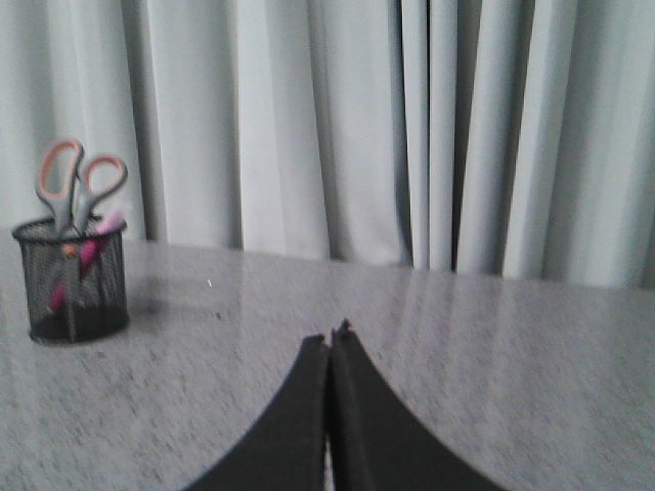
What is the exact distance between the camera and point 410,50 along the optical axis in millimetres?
619

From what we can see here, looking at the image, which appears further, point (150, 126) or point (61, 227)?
point (150, 126)

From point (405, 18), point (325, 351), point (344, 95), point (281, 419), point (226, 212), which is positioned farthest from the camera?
point (226, 212)

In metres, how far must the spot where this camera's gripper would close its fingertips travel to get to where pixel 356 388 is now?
0.031

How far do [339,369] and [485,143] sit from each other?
58.2 centimetres

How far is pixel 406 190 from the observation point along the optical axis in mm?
687

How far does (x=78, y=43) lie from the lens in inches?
26.96

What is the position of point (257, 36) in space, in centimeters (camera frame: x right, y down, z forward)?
(-9.4, -25.2, 63.8)

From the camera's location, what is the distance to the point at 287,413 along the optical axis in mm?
79

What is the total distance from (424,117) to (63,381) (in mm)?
485

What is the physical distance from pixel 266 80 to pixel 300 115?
61 mm

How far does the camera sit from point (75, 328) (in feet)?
1.431

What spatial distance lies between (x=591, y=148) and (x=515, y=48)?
15.4 centimetres

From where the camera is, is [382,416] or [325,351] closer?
[382,416]

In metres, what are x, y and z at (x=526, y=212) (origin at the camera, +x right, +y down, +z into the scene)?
(0.243, -0.028, 0.627)

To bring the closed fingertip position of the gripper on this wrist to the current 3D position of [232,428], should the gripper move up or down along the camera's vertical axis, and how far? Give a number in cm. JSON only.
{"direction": "down", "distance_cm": 9.3}

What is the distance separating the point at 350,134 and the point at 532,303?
0.317 metres

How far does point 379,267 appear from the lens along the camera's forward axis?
659 millimetres

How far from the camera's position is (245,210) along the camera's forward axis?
71.9 centimetres

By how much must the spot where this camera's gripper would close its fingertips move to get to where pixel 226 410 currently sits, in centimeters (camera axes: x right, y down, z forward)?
(-7.2, 8.8, 22.5)

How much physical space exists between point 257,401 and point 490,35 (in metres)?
0.488

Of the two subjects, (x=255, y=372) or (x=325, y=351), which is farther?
(x=255, y=372)

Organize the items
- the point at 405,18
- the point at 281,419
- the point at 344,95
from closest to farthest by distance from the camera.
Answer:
the point at 281,419 → the point at 405,18 → the point at 344,95

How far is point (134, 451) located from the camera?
0.984ft

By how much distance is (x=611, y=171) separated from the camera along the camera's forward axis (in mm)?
605

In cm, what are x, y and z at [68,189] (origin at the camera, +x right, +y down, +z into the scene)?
(-24.7, -4.2, 47.5)

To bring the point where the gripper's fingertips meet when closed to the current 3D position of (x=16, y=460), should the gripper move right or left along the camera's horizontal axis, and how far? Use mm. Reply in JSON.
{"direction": "left", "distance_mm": 181}
